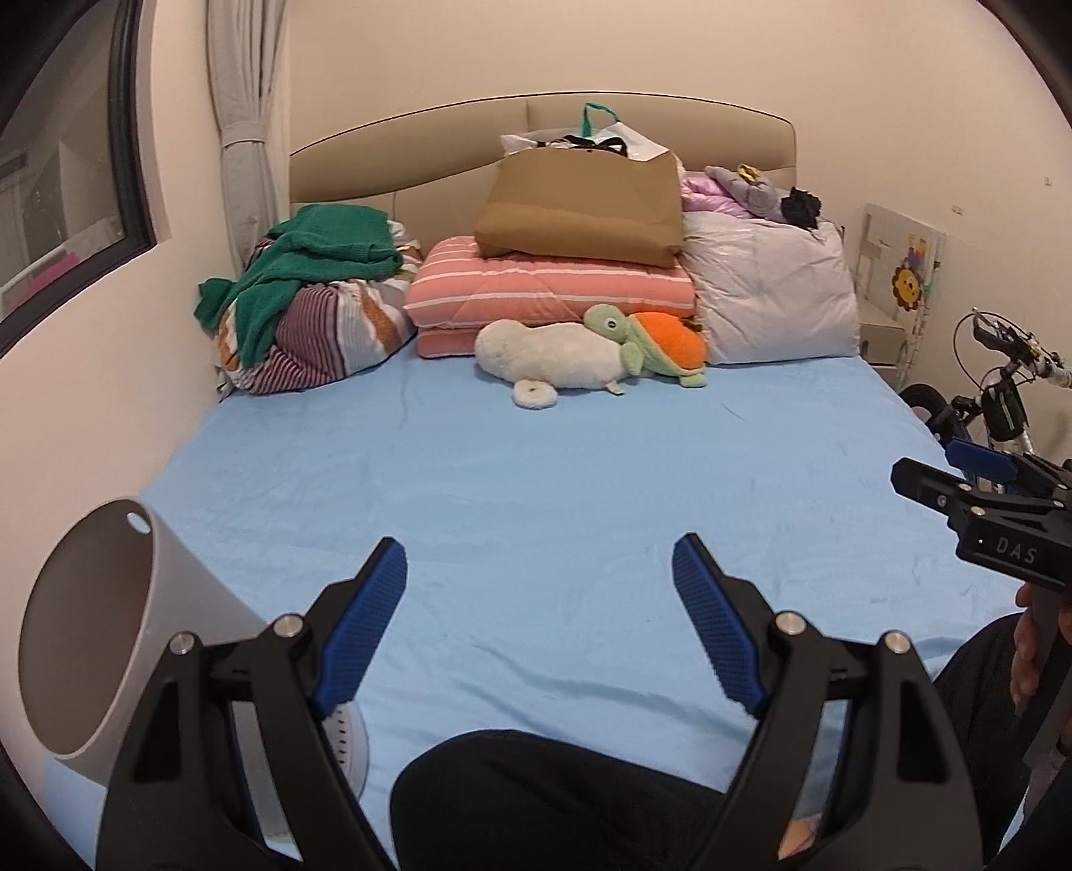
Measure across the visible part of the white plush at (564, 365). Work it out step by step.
True size: about 30.5 cm
Edge pixels: (477, 361), (639, 369)
Size in the image = sqrt((639 - 477)^2 + (369 - 361)^2) = 162 px
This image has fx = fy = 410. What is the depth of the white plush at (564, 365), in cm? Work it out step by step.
Distance = focal length * true size / size in the image = 410 * 30.5 / 162 = 77.2 cm
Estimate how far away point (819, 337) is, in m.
0.758
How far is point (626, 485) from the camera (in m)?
0.563
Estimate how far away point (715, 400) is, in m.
0.706
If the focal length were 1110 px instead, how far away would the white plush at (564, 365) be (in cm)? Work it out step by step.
Distance = focal length * true size / size in the image = 1110 * 30.5 / 162 = 209.0 cm
